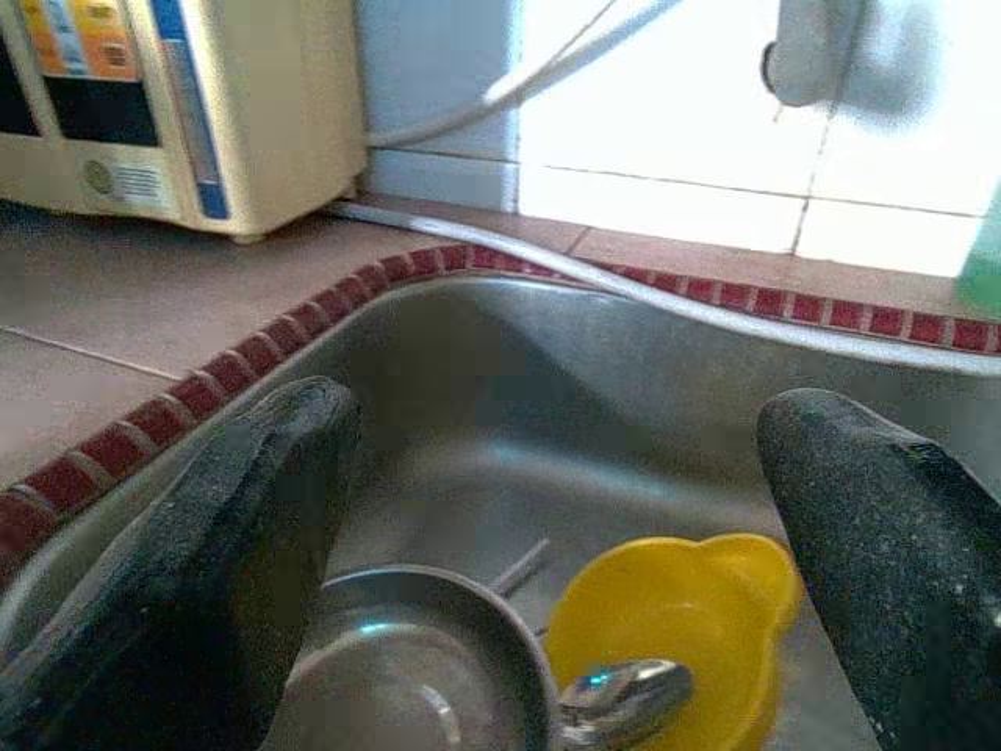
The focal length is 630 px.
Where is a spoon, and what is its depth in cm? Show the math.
Location: (620, 697)
Edge pixels: (558, 721), (691, 690)
Size in pixels = √((691 - 558)² + (721 - 690)²) = 137 px
True size ≈ 5.9 cm
Depth = focal length × true size / size in pixels = 630 × 5.9 / 137 = 27.1 cm
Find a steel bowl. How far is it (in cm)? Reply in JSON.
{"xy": [405, 671], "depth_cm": 30.5}
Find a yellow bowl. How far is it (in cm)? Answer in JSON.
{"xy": [671, 626], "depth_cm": 28.8}
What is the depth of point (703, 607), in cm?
28.5
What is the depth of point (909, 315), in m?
0.330
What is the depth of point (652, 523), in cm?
39.0
